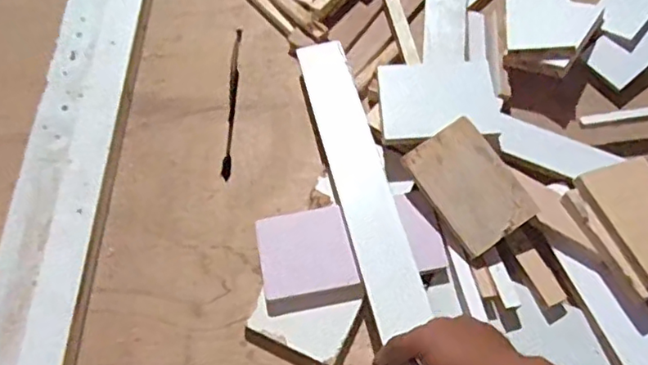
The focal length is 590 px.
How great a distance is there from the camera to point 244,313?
0.71 m

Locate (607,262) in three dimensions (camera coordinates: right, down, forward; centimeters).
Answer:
(32.0, 9.0, 66.1)

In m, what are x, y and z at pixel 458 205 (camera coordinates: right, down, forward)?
(0.160, 0.027, 0.698)

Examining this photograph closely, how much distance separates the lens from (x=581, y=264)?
2.244 ft

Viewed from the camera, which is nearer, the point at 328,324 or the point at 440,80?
the point at 328,324

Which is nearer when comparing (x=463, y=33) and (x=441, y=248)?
(x=441, y=248)

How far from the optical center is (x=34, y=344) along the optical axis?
0.66m

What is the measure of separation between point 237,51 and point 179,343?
1.371 ft

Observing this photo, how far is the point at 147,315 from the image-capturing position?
72.8 centimetres

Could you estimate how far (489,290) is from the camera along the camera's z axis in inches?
26.59

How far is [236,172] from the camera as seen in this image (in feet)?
2.66

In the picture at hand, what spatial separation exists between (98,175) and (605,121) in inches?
26.13

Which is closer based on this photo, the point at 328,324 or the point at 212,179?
the point at 328,324

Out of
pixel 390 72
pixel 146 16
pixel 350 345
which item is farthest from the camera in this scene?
pixel 146 16

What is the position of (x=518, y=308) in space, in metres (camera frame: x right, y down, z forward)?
(0.225, 0.146, 0.680)

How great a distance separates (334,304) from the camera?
2.293 feet

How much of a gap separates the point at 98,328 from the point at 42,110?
30.8cm

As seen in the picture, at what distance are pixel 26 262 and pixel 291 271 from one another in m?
0.33

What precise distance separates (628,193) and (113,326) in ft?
2.18

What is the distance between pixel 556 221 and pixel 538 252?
0.04m

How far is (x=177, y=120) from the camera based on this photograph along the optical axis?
0.83 metres

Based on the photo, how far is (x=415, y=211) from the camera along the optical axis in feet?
2.37

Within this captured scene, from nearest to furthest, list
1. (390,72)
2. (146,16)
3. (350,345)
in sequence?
(350,345)
(390,72)
(146,16)
